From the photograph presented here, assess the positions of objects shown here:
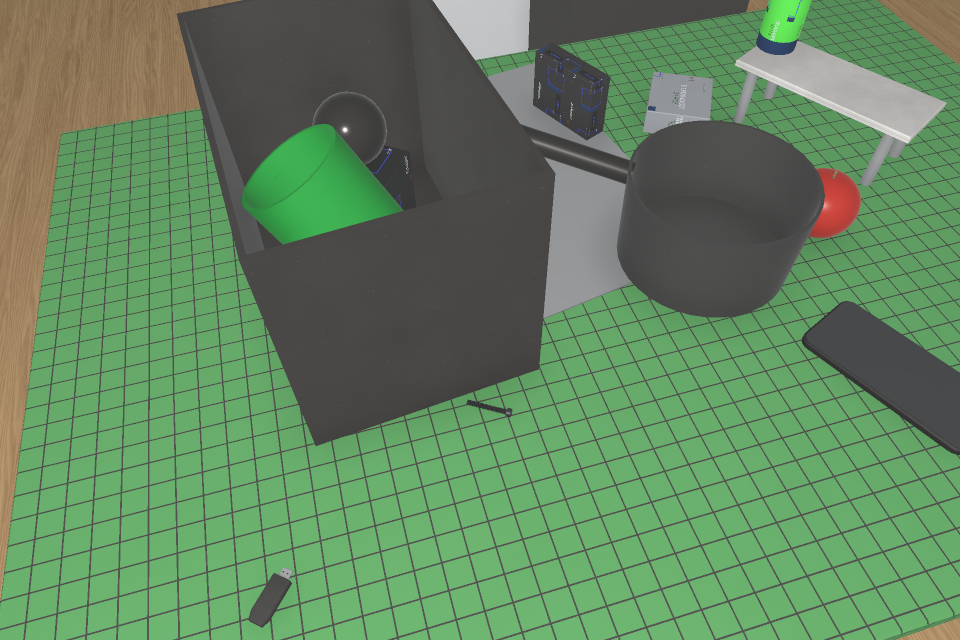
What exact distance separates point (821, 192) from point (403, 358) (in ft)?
1.280

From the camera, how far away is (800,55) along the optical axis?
792 mm

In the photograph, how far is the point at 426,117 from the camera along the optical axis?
716 mm

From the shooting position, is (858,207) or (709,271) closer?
(709,271)

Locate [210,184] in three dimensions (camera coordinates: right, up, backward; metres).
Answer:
(-0.298, 0.150, -0.787)

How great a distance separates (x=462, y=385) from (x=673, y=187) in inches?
12.77

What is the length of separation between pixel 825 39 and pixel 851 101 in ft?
0.866

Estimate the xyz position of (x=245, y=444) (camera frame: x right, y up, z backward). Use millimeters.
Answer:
(-193, -102, -586)

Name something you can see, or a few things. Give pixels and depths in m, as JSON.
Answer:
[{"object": "plug", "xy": [270, 598], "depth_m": 0.501}]

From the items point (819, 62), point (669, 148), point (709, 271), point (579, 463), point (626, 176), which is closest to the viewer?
point (579, 463)

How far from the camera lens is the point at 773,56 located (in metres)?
0.792

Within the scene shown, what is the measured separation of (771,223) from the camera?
71.5 centimetres

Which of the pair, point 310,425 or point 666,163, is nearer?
point 310,425

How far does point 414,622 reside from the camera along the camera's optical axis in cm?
49.7

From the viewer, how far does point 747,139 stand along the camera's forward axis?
686 mm

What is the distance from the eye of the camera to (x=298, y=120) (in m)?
0.692

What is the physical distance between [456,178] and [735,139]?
0.274 m

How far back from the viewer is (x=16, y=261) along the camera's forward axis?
158.4cm
